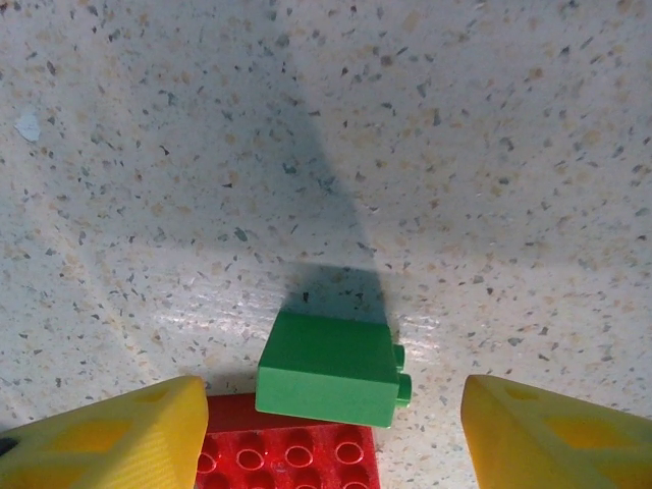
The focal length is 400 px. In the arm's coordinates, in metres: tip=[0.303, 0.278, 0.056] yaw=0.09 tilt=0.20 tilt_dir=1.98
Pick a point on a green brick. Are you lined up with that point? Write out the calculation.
Green brick: pixel (331, 368)
Where the gripper would land: (337, 355)
Error right in the image: about -0.001 m
Error up in the image: about -0.003 m
Image right, in the arm's axes = (cos(yaw), sin(yaw)) = (cos(0.09), sin(0.09)) = (0.996, 0.090)
Image up, in the arm's axes = (-sin(yaw), cos(yaw)) = (-0.090, 0.996)
Move = error right * image right + error up * image up = -0.001 * (0.996, 0.090) + (-0.003) * (-0.090, 0.996) = (-0.001, -0.003) m
Goal = tip + move = (0.303, 0.278) + (-0.001, -0.003) = (0.302, 0.275) m
Distance to move = sqrt((-0.001)^2 + (-0.003)^2) = 0.003 m
Lined up (within 0.02 m)? 0.003 < 0.02, so yes
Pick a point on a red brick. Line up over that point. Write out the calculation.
Red brick: pixel (291, 453)
Where the gripper would land: (337, 355)
Error right in the image: about -0.015 m
Error up in the image: about -0.040 m
Image right, in the arm's axes = (cos(yaw), sin(yaw)) = (cos(0.09), sin(0.09)) = (0.996, 0.090)
Image up, in the arm's axes = (-sin(yaw), cos(yaw)) = (-0.090, 0.996)
Move = error right * image right + error up * image up = -0.015 * (0.996, 0.090) + (-0.040) * (-0.090, 0.996) = (-0.011, -0.041) m
Goal = tip + move = (0.303, 0.278) + (-0.011, -0.041) = (0.292, 0.237) m
Distance to move = sqrt((-0.011)^2 + (-0.041)^2) = 0.042 m
Lined up before moving (within 0.02 m)? 0.042 >= 0.02, so no
